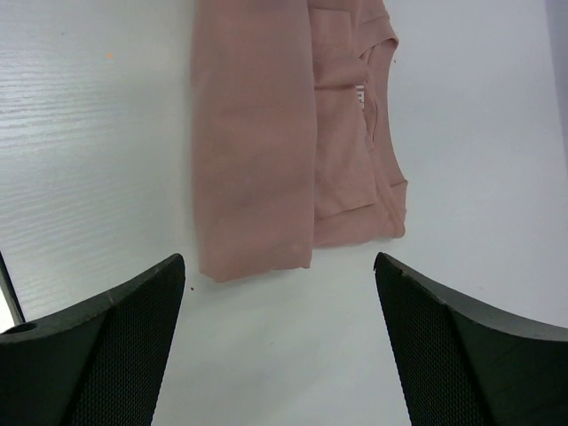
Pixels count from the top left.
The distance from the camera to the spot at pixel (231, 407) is 24.9 centimetres.
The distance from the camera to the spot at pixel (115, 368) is 8.9 centimetres.
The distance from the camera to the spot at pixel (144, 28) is 22.0 centimetres.
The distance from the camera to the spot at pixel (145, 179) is 21.9 centimetres.
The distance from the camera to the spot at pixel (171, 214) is 22.8 centimetres.
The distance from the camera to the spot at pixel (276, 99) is 22.1 centimetres.
